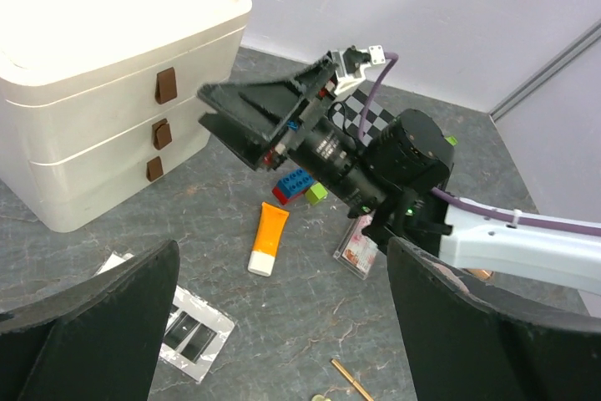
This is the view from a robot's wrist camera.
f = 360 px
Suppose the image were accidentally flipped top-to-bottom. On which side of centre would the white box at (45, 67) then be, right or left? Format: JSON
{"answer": "left"}
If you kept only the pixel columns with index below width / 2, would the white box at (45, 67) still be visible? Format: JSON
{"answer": "yes"}
